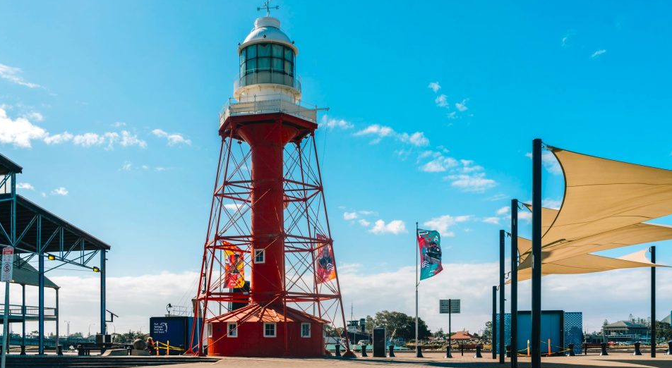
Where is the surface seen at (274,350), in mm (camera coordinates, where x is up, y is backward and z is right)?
(-7445, -30196, -2738)

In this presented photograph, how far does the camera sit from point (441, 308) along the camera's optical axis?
1533 inches

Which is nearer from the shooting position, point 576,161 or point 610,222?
point 576,161

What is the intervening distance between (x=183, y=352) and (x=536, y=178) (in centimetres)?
2419

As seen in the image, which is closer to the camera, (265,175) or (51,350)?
(265,175)

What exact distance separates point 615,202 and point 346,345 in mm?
17663

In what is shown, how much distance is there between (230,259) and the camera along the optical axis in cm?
3447

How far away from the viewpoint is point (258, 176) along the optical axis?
109ft

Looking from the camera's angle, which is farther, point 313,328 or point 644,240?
point 313,328

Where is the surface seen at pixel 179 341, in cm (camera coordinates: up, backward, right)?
(-836, -3566, -829)

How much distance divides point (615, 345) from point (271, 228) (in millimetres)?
38224

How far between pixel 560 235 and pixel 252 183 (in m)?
15.9

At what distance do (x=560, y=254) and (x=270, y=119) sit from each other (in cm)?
1474

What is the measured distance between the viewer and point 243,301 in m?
32.3

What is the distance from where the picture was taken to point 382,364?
1005 inches

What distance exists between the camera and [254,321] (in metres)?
30.6

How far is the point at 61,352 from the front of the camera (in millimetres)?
33197

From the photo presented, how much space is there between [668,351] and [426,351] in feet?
45.7

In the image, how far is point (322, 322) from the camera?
32.3 meters

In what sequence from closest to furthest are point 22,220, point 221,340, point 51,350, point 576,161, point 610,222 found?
point 576,161
point 610,222
point 221,340
point 22,220
point 51,350

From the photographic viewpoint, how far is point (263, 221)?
32.7 meters

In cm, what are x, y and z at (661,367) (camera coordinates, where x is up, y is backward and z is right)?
(-608, -2244, 1077)

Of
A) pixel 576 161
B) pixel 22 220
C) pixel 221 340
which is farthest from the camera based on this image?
pixel 22 220
